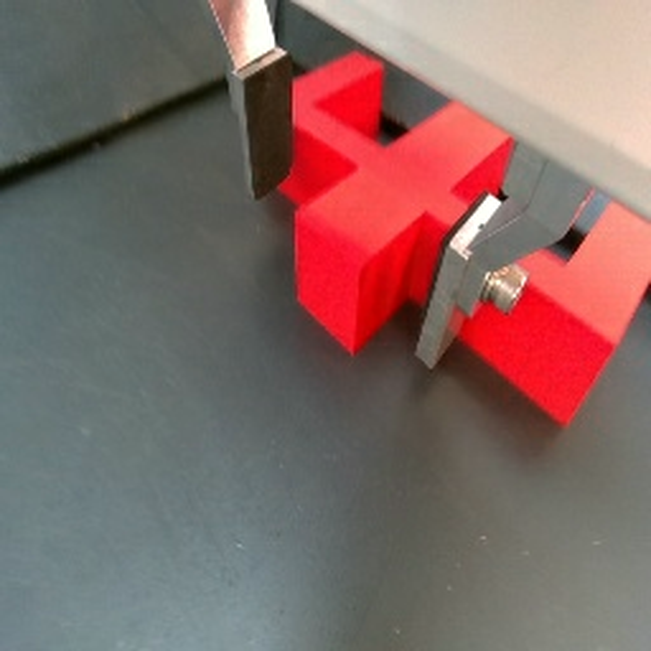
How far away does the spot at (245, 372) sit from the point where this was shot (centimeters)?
About 14 cm.
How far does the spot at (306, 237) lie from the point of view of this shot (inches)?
About 5 in.
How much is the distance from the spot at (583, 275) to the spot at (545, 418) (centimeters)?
About 4 cm.
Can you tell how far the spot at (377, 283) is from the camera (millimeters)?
About 135 mm.
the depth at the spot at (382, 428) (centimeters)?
About 13 cm.
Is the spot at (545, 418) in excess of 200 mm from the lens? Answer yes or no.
No.
